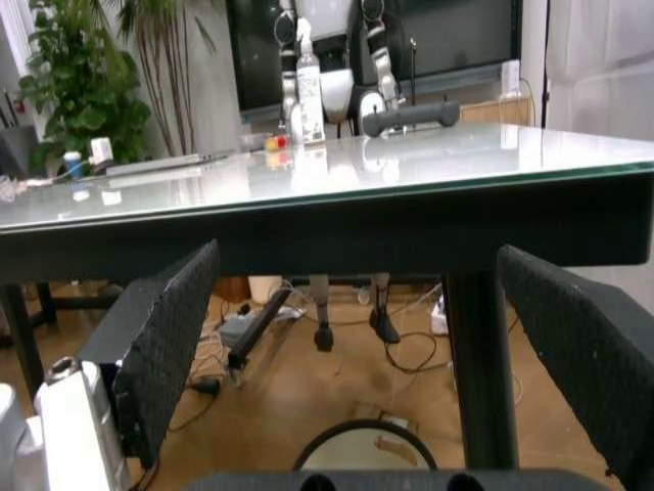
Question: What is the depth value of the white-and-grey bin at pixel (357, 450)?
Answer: 0.59m

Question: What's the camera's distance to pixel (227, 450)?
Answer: 1.19m

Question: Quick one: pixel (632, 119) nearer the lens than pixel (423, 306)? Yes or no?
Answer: Yes

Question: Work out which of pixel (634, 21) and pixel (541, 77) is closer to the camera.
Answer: Pixel (634, 21)

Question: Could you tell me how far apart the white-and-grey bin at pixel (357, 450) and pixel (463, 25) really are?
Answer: 2.14m

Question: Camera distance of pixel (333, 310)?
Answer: 1.97m

